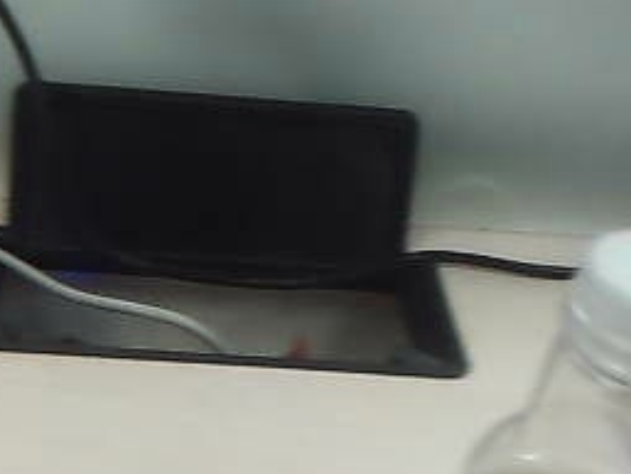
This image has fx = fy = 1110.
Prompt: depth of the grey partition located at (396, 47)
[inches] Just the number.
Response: 24.7

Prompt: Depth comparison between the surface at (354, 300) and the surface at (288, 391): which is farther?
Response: surface at (354, 300)

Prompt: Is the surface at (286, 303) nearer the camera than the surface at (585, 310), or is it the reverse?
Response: surface at (585, 310)

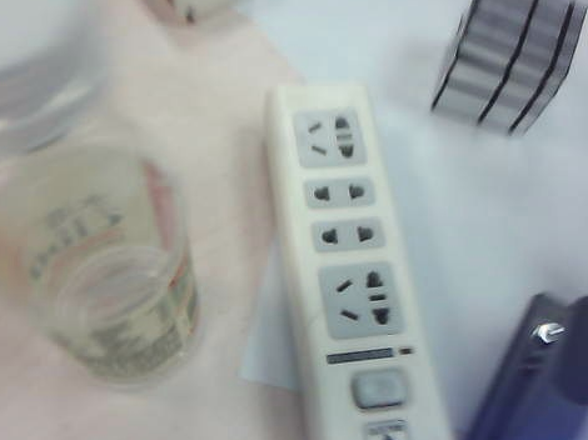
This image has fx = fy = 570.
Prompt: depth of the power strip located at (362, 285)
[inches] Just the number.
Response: 10.1

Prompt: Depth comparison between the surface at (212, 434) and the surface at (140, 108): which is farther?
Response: surface at (140, 108)

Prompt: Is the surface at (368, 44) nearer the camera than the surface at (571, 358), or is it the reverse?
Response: surface at (571, 358)

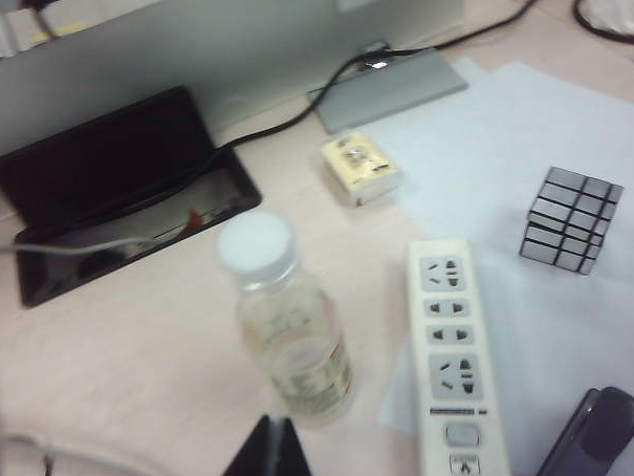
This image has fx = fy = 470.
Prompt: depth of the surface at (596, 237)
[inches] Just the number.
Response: 14.7

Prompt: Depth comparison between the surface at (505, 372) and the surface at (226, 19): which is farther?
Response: surface at (226, 19)

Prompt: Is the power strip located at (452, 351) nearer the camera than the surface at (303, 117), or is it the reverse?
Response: power strip located at (452, 351)

